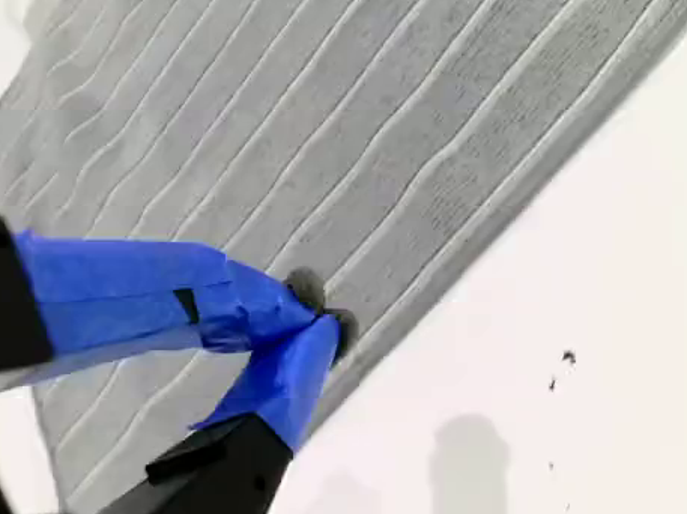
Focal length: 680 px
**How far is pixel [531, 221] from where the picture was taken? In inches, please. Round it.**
It's 8 in away.

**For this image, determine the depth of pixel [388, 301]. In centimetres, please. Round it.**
Approximately 22 cm.

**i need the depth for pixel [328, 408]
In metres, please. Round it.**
Roughly 0.22 m.

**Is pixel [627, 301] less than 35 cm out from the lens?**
yep

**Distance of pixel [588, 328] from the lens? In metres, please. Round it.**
Estimated at 0.18 m.

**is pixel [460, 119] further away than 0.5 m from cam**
nope

